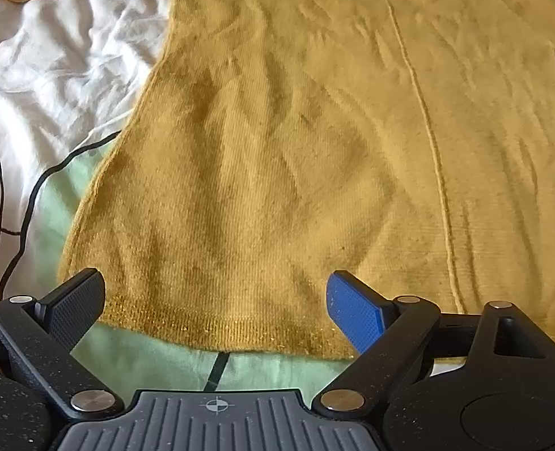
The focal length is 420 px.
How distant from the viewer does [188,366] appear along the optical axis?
0.643ft

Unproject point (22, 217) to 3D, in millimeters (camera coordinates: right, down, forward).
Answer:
(-153, -2, 222)

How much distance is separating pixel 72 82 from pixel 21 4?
15.2 cm

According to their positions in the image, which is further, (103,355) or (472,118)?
(472,118)

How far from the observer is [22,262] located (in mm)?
211

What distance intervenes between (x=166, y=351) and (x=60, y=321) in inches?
4.12

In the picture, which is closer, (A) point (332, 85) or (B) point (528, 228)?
(B) point (528, 228)

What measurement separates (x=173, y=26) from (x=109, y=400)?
32.3cm

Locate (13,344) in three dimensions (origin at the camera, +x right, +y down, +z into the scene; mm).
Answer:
(-52, 26, 72)

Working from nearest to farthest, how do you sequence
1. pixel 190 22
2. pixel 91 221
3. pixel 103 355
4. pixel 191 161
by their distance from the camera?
1. pixel 103 355
2. pixel 91 221
3. pixel 191 161
4. pixel 190 22

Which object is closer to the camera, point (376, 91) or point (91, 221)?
point (91, 221)

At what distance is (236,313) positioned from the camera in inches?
8.30

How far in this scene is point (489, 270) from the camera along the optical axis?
0.231m

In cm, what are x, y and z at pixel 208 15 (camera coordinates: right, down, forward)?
(-5.5, -17.9, 32.5)

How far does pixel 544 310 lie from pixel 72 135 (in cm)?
32.6

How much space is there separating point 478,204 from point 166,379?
0.210 meters

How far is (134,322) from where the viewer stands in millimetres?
199

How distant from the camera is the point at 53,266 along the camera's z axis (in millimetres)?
213

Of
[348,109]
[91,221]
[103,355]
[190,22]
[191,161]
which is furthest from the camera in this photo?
[190,22]

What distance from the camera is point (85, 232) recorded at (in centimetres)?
21.4

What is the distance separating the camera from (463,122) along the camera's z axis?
0.286 m

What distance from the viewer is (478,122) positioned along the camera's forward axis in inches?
11.43

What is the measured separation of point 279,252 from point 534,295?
166mm
